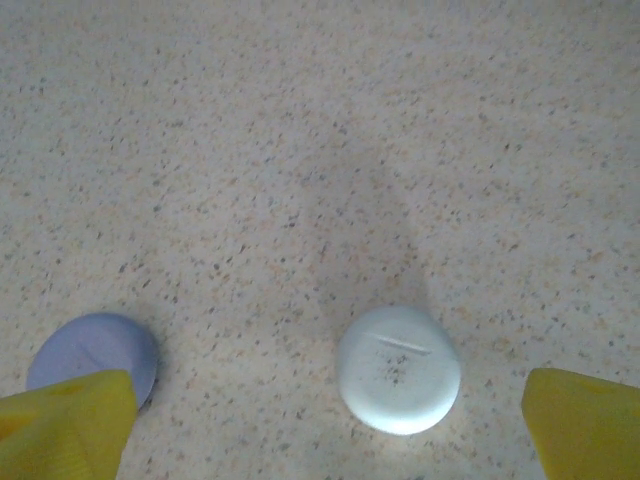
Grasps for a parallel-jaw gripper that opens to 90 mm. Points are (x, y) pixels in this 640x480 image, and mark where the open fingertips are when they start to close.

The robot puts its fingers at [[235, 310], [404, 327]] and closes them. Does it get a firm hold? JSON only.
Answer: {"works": false, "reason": "finger_hits_object"}

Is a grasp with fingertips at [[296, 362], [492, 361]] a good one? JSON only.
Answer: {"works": true}

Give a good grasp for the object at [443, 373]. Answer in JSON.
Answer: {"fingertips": [[328, 316], [468, 429]]}

